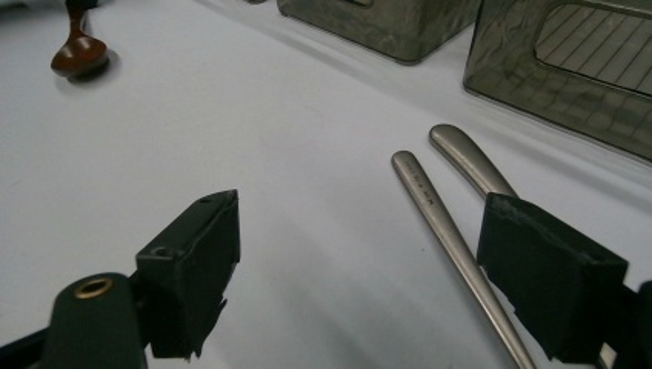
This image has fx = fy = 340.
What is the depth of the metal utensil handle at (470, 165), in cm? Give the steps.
Actual span: about 1.5 cm
Edges: (462, 174), (483, 153)
Span in the image = sqrt((483 - 462)^2 + (174 - 153)^2) = 30 px
Distance = focal length * actual span / span in the image = 340 * 1.5 / 30 = 17.0 cm
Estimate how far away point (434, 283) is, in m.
0.132
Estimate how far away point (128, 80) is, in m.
0.256
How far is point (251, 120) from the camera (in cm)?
20.9
